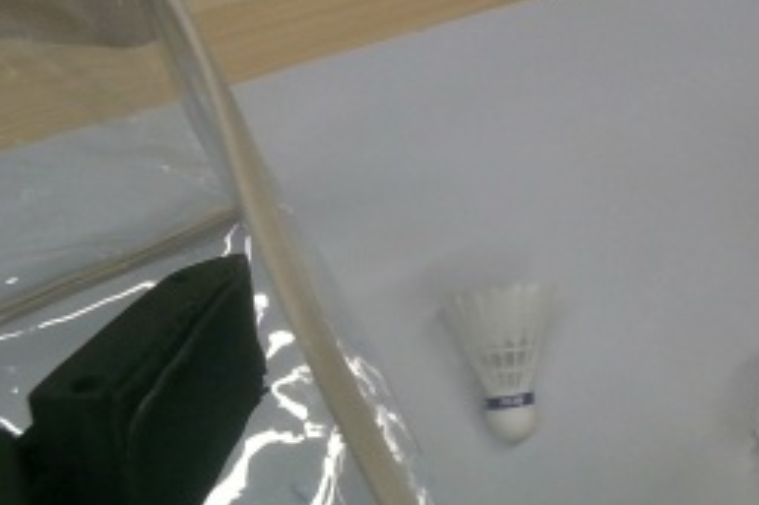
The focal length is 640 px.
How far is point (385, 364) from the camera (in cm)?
34.6
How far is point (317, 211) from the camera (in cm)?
37.6
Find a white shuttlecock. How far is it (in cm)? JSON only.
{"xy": [497, 317], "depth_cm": 31.7}
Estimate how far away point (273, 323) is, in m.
0.34
